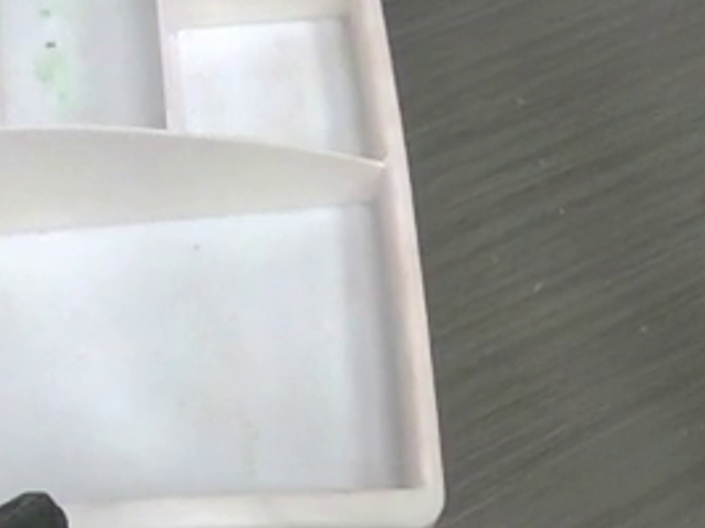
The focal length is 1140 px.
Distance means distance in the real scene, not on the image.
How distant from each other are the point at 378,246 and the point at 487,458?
220 millimetres

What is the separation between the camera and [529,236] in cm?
55.4

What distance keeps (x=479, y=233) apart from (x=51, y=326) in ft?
0.933

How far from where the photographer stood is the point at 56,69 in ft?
1.117

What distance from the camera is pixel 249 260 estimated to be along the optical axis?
1.044 feet

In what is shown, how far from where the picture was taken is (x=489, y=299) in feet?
1.768

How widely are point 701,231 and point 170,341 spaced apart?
0.336 meters

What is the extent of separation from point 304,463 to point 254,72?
0.118m

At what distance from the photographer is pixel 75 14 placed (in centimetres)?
34.8

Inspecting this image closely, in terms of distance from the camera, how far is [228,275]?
316mm

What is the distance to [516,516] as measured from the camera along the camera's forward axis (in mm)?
496

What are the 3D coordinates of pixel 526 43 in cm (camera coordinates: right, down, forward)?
(9.0, -11.2, 59.8)

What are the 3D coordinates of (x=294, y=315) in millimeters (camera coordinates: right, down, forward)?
(-15, 15, 312)

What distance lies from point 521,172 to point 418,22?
0.323ft

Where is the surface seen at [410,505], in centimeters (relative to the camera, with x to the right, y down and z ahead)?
(1.4, 5.7, 26.3)

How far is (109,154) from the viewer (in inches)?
11.37

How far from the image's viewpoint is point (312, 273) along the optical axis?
0.317m
